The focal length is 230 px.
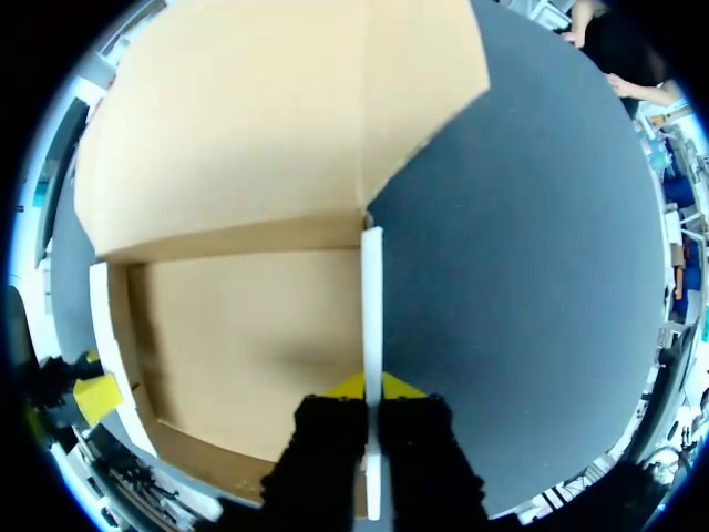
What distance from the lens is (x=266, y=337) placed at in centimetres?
10.6

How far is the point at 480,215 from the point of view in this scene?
0.11m

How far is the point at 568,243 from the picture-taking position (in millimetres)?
110

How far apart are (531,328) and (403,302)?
0.08 metres

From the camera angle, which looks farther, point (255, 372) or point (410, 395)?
point (255, 372)

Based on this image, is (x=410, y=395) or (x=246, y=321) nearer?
(x=410, y=395)

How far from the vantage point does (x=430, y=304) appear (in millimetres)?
110

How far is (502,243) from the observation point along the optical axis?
11.0 cm

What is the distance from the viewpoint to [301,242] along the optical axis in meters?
0.10

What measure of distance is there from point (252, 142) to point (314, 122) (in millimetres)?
34

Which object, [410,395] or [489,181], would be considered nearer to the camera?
[410,395]

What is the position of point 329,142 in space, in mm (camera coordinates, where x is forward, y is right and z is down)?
(95, -20, -68)

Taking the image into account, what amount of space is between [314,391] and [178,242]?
0.371ft

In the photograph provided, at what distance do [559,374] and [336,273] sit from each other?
16.6 cm

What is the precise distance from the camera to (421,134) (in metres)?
0.11

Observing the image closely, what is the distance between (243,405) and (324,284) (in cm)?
8.9

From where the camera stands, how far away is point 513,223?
0.11m

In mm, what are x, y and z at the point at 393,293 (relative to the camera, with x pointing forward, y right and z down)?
(110, 11, 4)

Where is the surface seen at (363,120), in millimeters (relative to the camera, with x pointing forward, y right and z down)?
(104, -4, -90)

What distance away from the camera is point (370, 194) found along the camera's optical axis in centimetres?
10.4

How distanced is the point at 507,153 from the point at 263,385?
0.642 ft
